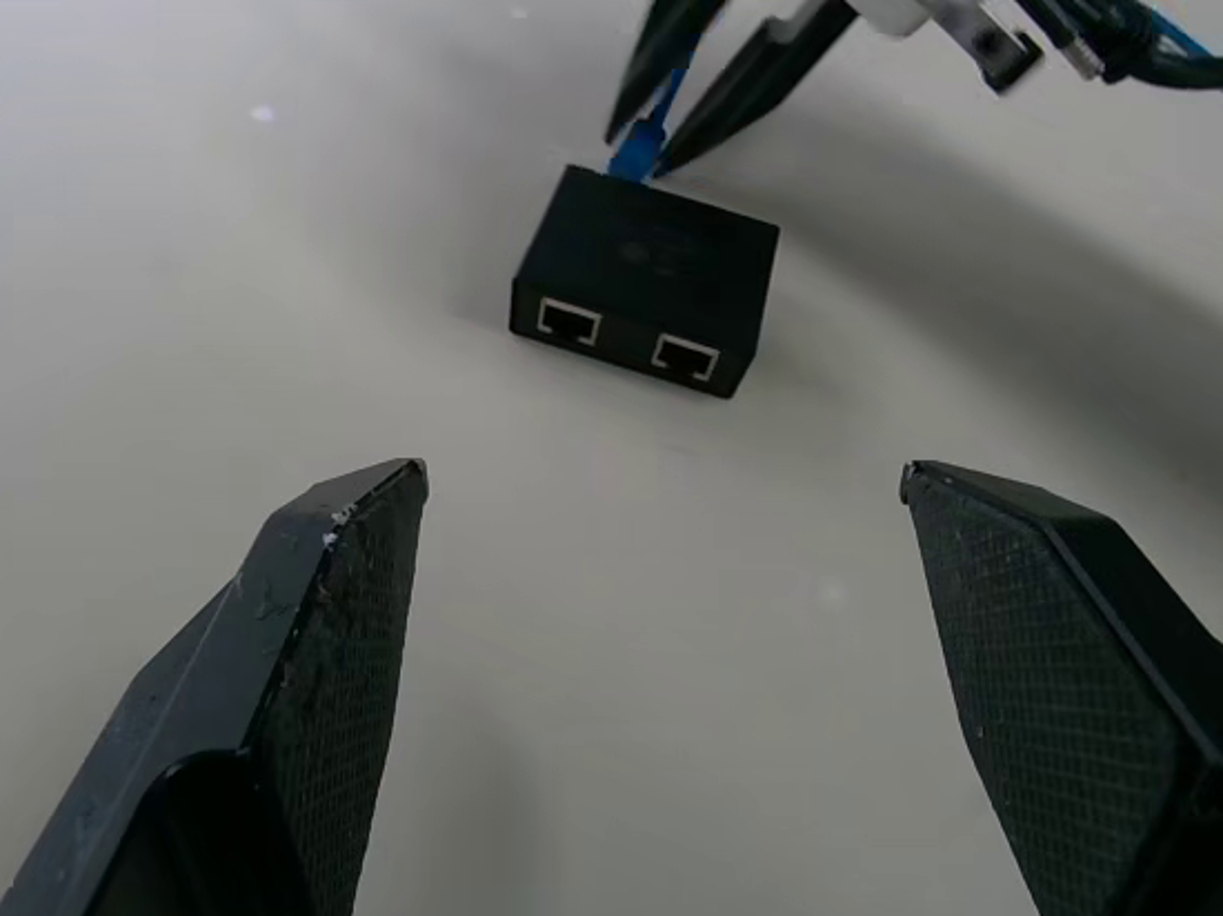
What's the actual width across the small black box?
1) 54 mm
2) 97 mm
1
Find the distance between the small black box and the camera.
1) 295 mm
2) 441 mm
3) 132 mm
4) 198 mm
4
